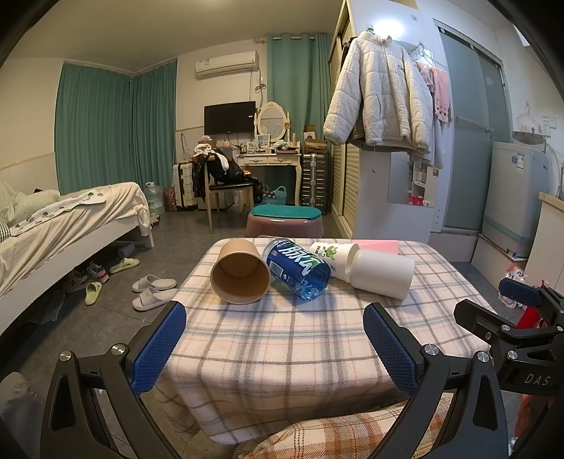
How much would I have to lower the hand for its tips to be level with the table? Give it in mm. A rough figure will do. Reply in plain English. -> The drop is 134 mm.
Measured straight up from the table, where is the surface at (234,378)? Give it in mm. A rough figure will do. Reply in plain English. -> It's 0 mm up.
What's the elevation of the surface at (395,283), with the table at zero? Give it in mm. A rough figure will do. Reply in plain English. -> It's 40 mm up.
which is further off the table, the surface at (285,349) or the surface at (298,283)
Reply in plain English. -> The surface at (298,283) is higher.
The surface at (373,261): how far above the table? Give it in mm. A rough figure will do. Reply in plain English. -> It's 60 mm up.
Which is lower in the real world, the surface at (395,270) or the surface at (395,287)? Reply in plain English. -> It's the surface at (395,287).
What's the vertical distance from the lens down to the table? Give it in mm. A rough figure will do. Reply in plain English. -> It's 218 mm up.
